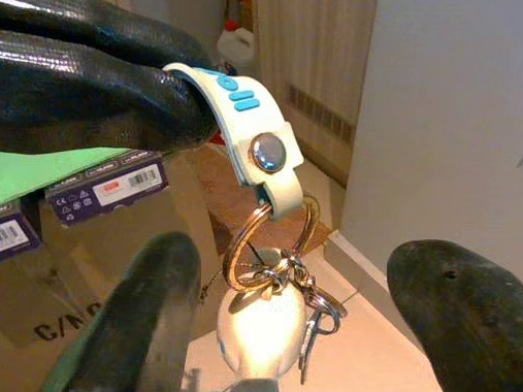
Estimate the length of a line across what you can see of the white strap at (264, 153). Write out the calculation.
Physical span ≈ 3.5 cm
Endpoints: (209, 70), (299, 206)
Apparent span = √((299 - 209)² + (206 - 70)²) = 163 px
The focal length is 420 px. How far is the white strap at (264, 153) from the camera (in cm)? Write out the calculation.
Distance = focal length · physical span / apparent span = 420 · 3.5 / 163 = 9.0 cm
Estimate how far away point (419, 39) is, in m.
0.530
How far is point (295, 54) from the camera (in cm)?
96.3
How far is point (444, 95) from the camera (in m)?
0.536
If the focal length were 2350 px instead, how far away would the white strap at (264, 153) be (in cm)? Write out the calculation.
Distance = focal length · physical span / apparent span = 2350 · 3.5 / 163 = 50.5 cm
